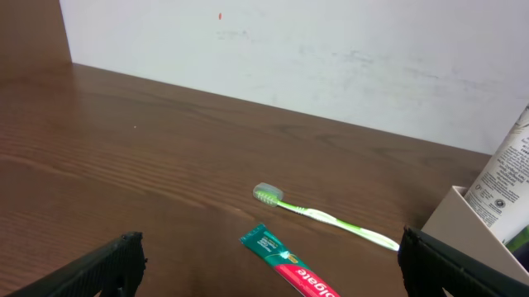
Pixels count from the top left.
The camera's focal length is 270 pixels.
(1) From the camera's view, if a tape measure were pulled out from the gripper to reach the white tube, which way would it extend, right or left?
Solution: right
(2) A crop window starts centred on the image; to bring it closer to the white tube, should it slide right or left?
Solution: right
